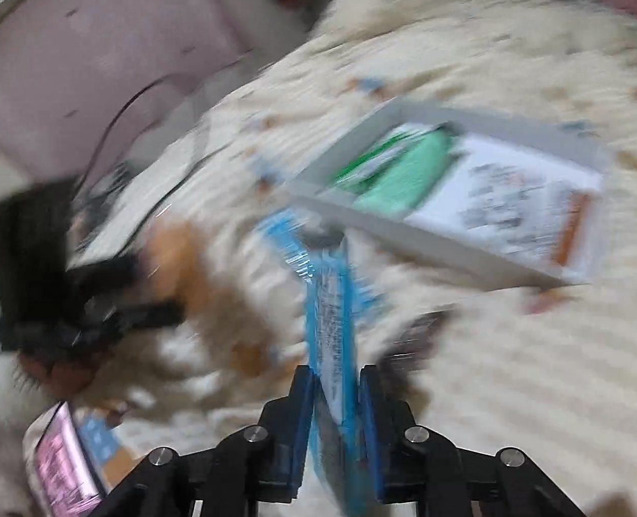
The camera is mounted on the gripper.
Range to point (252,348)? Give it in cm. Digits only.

22.8

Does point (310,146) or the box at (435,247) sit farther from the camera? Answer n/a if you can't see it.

point (310,146)

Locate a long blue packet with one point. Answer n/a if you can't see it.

(332,323)

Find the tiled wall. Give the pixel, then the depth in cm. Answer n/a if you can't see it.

n/a

